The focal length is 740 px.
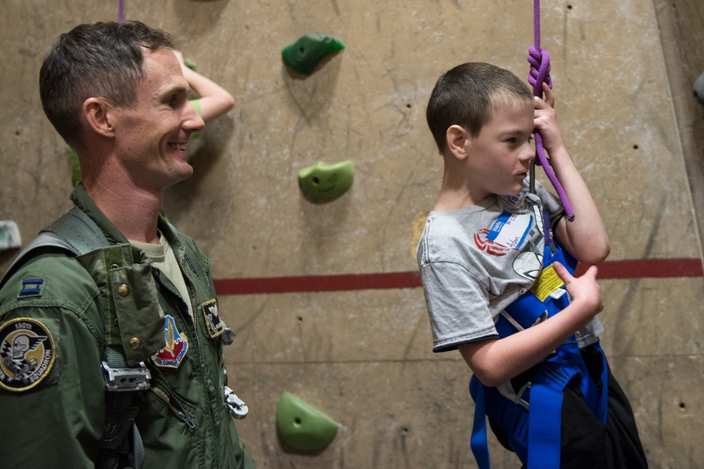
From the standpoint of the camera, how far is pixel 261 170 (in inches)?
109

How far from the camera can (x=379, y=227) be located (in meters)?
2.66

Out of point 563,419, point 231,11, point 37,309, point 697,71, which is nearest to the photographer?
point 37,309

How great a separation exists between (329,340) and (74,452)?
1607 mm

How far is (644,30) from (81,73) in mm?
1936

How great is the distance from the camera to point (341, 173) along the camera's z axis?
266cm

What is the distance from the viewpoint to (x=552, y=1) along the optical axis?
2581 millimetres

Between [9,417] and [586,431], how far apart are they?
0.99 meters

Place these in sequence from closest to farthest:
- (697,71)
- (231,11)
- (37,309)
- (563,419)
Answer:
(37,309) < (563,419) < (697,71) < (231,11)

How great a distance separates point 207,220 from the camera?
280 cm

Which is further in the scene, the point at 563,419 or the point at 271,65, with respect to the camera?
the point at 271,65

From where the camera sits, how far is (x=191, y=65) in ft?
9.08

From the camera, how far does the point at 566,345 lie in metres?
1.45

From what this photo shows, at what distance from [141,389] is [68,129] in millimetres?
525

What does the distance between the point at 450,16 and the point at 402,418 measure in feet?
4.69

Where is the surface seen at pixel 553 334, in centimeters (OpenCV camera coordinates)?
(36, 18, 133)

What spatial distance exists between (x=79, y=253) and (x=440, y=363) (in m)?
1.59

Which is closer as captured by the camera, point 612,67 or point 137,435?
point 137,435

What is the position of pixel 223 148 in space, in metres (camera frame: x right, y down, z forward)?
(-0.49, -0.32, 2.80)

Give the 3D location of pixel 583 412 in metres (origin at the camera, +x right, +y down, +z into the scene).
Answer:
(0.43, 0.33, 1.39)

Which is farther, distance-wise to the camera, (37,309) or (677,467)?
(677,467)

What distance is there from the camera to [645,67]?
2525 millimetres

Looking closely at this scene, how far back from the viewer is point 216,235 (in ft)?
9.15
